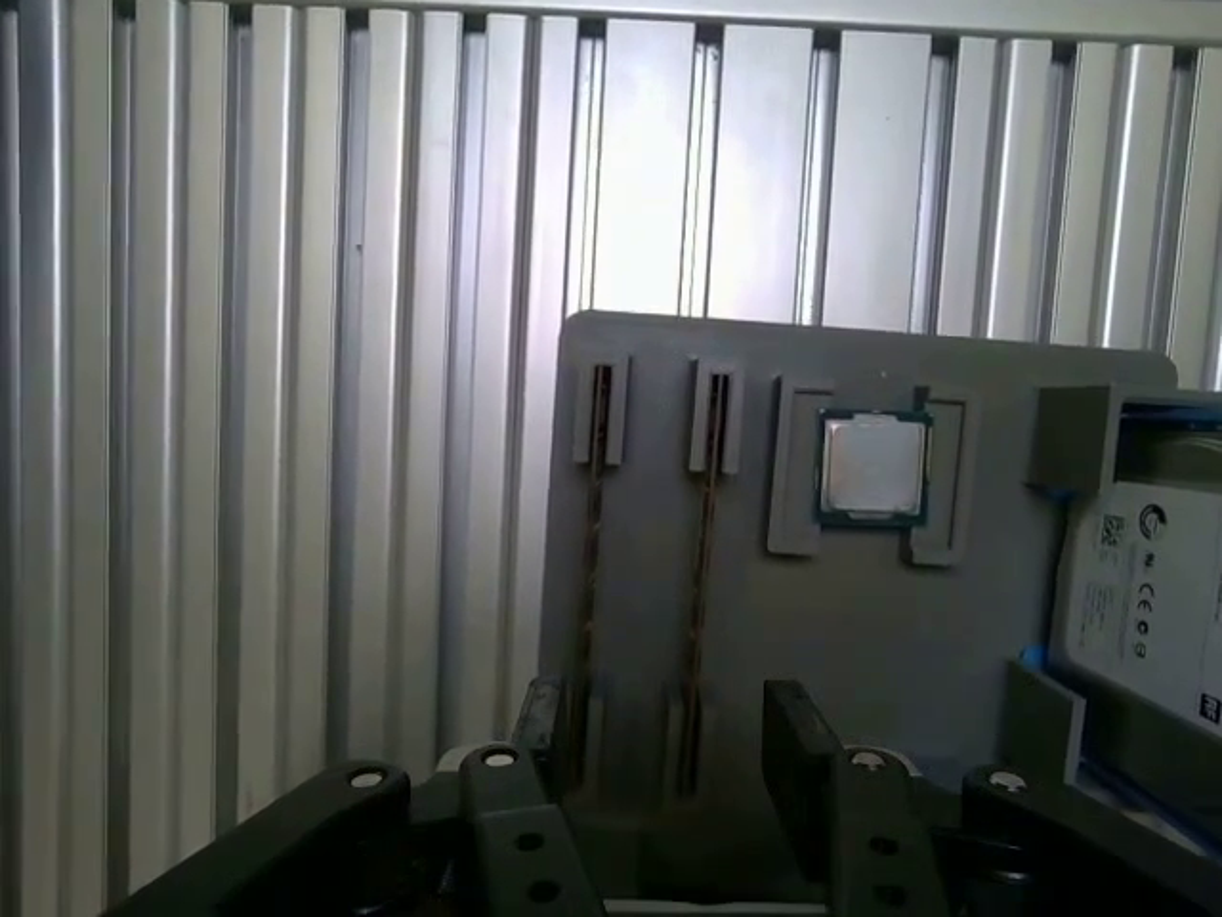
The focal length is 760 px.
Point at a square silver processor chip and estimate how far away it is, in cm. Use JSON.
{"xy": [871, 478], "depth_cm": 23.9}
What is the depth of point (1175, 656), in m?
0.196
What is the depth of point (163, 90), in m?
0.251
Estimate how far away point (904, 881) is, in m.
0.078
